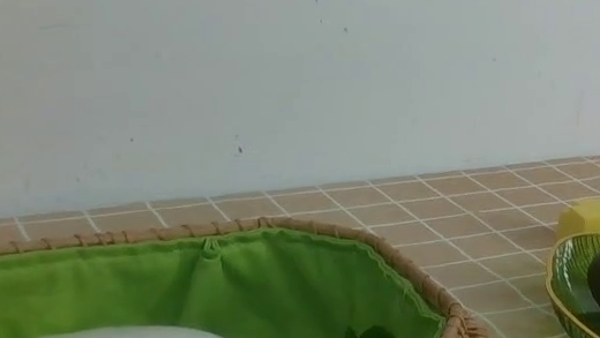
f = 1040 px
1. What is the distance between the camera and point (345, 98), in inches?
33.4
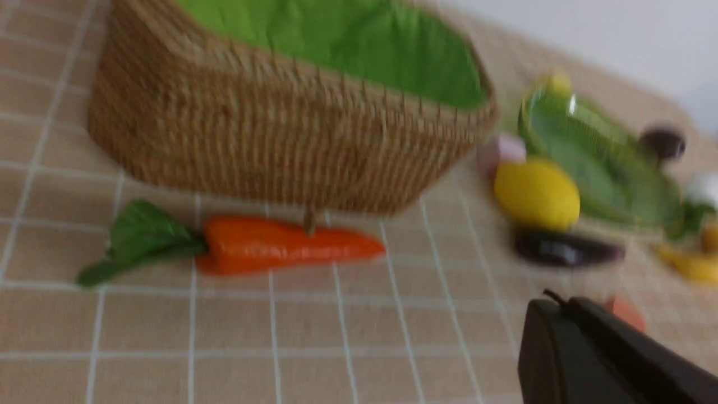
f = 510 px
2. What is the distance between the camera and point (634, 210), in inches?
27.9
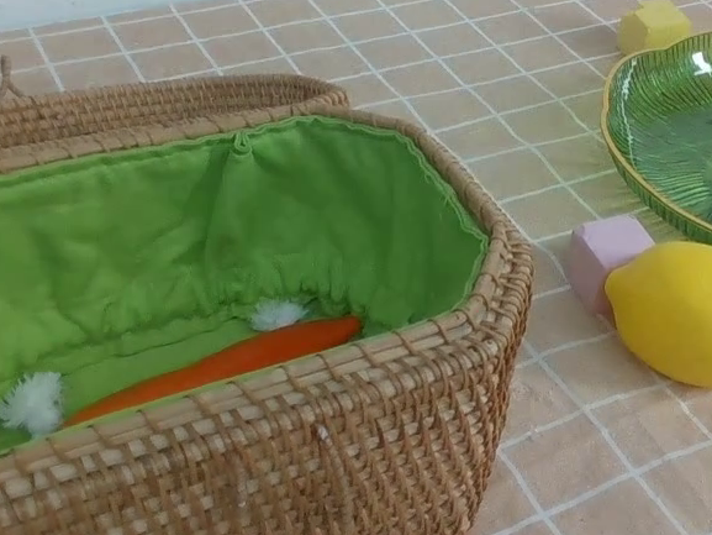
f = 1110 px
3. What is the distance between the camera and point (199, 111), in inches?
23.1
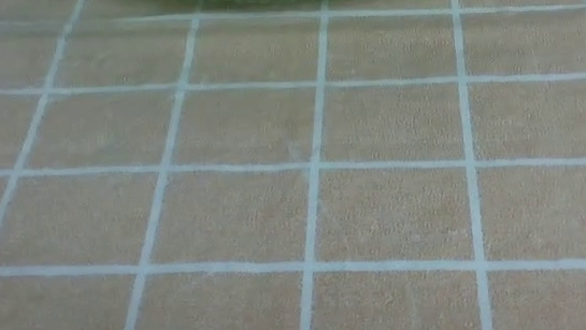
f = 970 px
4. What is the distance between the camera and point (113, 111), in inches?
13.0
